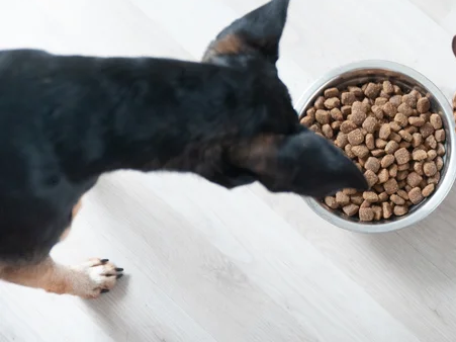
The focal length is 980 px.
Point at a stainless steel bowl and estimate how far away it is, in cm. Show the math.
Position in the image: (436, 104)
Opposite edges: (371, 60), (407, 226)
Apparent size = √((407 − 371)² + (226 − 60)²) = 170 px
Physical size ≈ 16.5 cm
Depth = focal length × physical size ÷ apparent size = 980 × 16.5 ÷ 170 = 95.1 cm
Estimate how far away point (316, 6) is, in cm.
105.3
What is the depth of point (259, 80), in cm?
75.5
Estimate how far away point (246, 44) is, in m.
0.780
